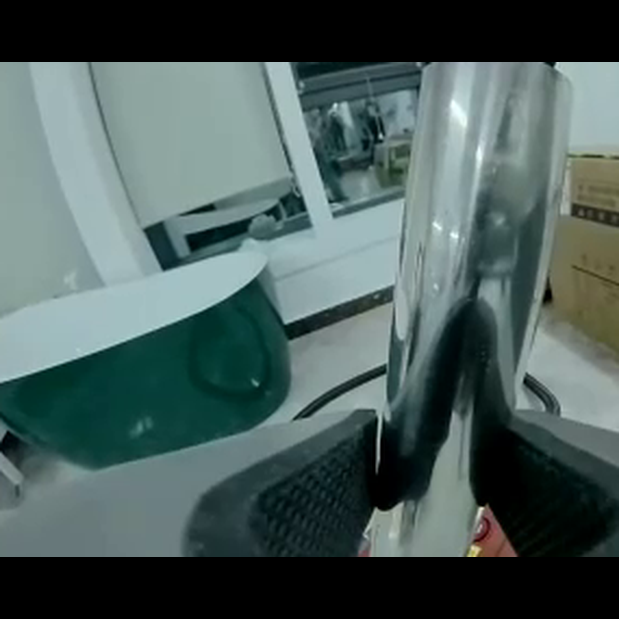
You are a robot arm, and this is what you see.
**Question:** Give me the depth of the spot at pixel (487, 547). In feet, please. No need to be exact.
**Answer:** 1

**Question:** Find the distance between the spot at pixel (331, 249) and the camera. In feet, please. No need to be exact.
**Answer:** 5

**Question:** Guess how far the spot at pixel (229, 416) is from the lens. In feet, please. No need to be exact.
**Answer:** 4

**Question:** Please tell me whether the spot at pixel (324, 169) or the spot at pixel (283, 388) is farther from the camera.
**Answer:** spot at pixel (324, 169)

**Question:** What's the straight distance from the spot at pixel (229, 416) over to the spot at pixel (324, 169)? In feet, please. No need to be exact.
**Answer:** 4

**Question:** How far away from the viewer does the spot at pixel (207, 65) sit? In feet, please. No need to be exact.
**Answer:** 4

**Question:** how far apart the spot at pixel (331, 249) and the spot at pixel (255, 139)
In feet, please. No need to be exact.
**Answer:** 2

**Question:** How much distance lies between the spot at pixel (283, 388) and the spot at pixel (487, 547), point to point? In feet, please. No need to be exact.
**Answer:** 3

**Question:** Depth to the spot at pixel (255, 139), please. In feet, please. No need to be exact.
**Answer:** 5

